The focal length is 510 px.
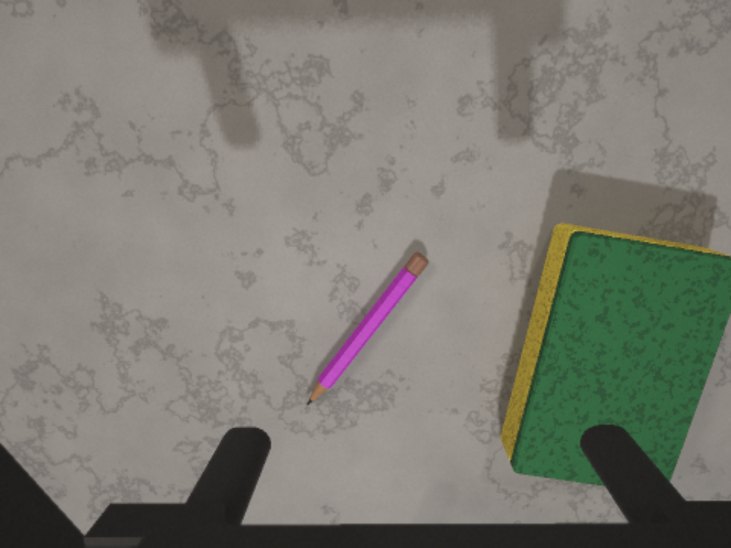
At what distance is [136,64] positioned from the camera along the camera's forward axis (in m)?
0.209

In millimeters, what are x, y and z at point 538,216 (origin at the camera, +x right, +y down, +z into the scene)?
(75, -25, 220)

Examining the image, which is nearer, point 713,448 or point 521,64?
point 521,64

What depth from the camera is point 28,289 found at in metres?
0.235

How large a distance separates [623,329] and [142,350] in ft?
0.695

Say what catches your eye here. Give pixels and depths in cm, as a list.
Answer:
- pencil (370, 324): 22.7 cm
- sponge (616, 347): 20.6 cm

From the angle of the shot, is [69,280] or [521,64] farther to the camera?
[69,280]

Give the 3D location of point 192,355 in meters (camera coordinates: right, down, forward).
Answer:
(-0.080, 0.038, 0.241)

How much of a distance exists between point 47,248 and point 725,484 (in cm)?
34.2

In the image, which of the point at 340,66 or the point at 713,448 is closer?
the point at 340,66

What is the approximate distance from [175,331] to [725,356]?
0.256 meters

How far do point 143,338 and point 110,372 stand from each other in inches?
0.96

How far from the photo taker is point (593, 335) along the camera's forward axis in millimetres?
205

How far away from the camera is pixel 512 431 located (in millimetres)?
229

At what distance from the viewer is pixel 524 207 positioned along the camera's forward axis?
21.9 centimetres

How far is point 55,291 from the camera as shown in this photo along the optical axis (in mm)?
235

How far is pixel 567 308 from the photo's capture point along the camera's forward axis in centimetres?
20.2

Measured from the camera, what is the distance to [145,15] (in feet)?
0.671
